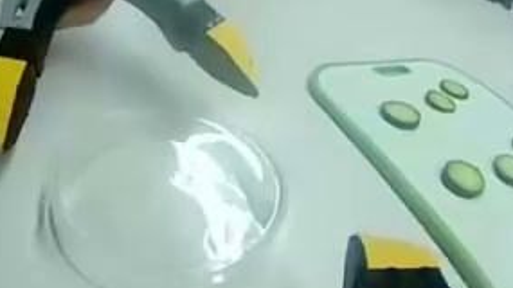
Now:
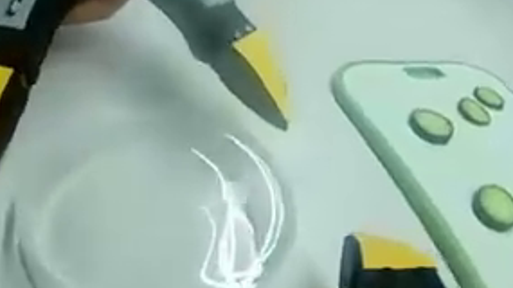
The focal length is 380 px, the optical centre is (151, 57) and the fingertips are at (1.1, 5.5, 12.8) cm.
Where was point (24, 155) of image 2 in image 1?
[35, 149]
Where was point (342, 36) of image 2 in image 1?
[316, 41]
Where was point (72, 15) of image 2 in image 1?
[64, 19]
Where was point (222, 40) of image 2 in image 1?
[197, 31]
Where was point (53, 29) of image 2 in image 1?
[51, 30]
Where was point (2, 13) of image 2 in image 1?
[11, 17]
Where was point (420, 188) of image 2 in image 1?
[392, 165]
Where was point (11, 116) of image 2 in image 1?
[23, 105]
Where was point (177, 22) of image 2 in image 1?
[156, 19]
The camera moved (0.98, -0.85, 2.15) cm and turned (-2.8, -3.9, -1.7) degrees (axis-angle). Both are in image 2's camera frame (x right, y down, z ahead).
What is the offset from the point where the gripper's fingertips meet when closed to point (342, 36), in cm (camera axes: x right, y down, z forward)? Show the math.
In image 1: (316, 41)
Lens distortion: too large to triangulate
Estimated depth ≈ 31.7 cm
Right of the camera ≈ 17.6 cm
Down from the camera ≈ -1.8 cm
From the fingertips = (right, down, depth) - fingertips = (17.6, -1.8, 31.7) - (1.1, 5.5, 12.8) = (16.5, -7.3, 18.9) cm
If I closed now, would that point be between the fingertips? no
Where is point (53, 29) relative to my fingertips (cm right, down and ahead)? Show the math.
In image 1: (51, 30)
Lens distortion: small
Without the rotation = (51, 30) rotated by (2.8, 3.9, 1.7) degrees = (79, 9)
Parallax in x = 79 - 53 = 26 px
Pixels from centre = 79 - 151 = -72 px
Depth = (focal length × move right - pixels from centre × move ahead) / parallax = (380 × 0.98 - (-72) × 2.15) / 26 = (372.4 - (-154.8)) / 26 = 527.2 / 26 = 20.3 cm
Right of the camera ≈ -5.4 cm
Down from the camera ≈ -1.5 cm
From the fingertips = (right, down, depth) - fingertips = (-5.4, -1.5, 20.3) - (1.1, 5.5, 12.8) = (-6.5, -7.0, 7.5) cm
If I closed now, would that point be between the fingertips? no
